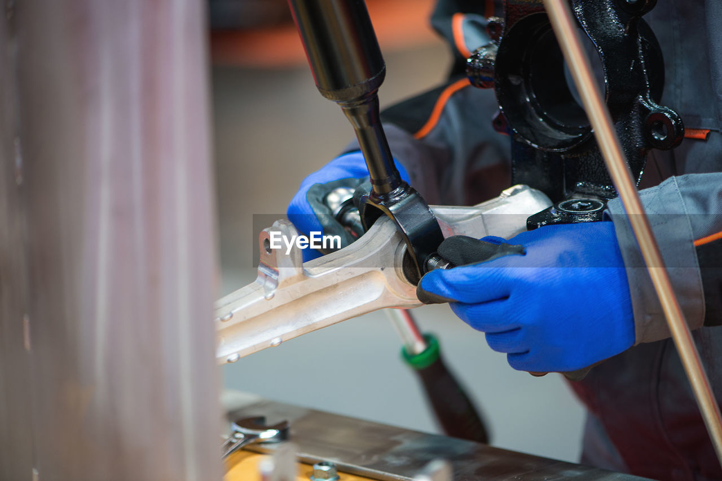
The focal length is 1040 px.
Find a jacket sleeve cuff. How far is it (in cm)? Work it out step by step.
Location: (673, 258)
Endpoints: (654, 187), (667, 336)
Apparent size = sqrt((667 - 654)**2 + (336 - 187)**2) = 150 px
Physical size ~ 11.4 cm
Depth = focal length * physical size / apparent size = 1040 * 11.4 / 150 = 79.0 cm
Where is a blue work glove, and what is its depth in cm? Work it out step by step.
Location: (541, 295)
Endpoints: (424, 277), (629, 308)
Apparent size = sqrt((629 - 424)**2 + (308 - 277)**2) = 207 px
Physical size ~ 15.6 cm
Depth = focal length * physical size / apparent size = 1040 * 15.6 / 207 = 78.4 cm
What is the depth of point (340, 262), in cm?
78.5
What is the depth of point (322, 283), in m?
0.773
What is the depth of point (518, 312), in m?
0.776
